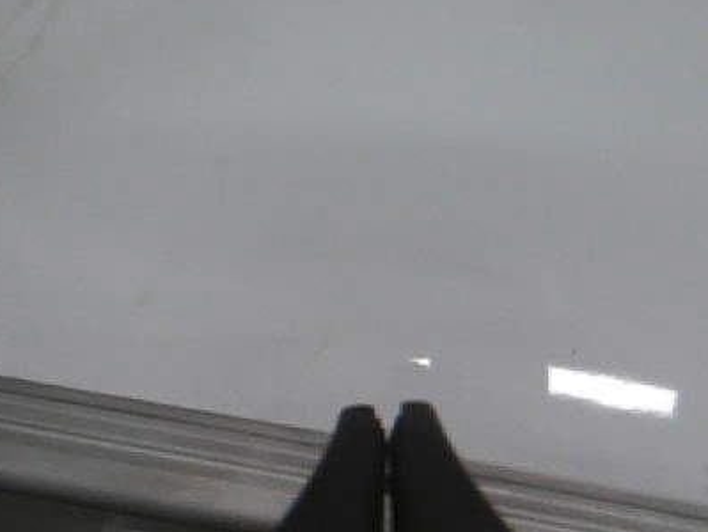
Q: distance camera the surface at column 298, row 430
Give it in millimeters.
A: 162 mm or so.
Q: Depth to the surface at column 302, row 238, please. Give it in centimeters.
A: That's 17 cm.
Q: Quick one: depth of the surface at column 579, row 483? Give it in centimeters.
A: Estimated at 16 cm.
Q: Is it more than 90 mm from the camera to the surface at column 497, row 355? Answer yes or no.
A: Yes.
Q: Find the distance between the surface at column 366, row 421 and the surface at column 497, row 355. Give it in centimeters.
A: It comes to 6 cm.
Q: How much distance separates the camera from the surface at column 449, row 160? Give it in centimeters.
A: That's 16 cm.
